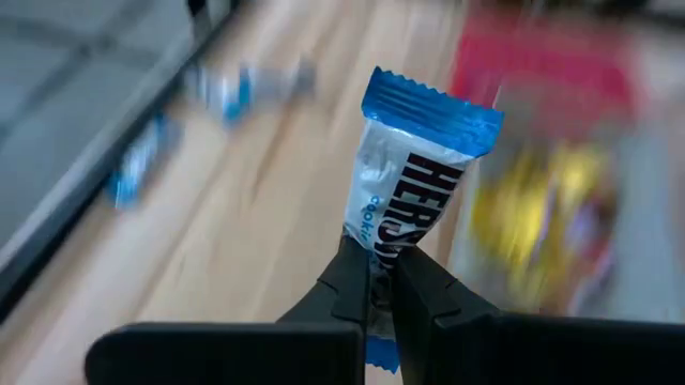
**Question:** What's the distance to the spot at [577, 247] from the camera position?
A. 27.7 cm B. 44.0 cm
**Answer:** A.

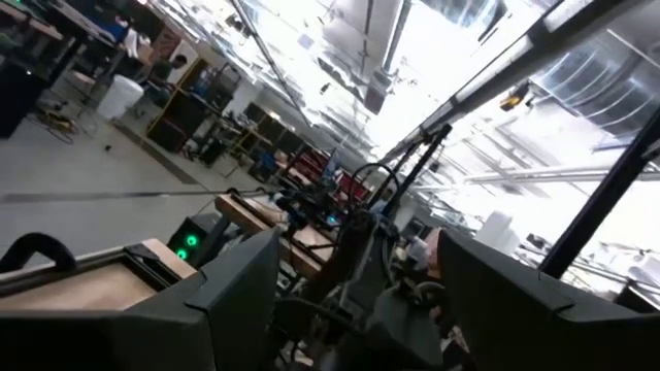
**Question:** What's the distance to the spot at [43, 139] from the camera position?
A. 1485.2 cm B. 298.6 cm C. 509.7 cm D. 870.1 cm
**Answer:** B.

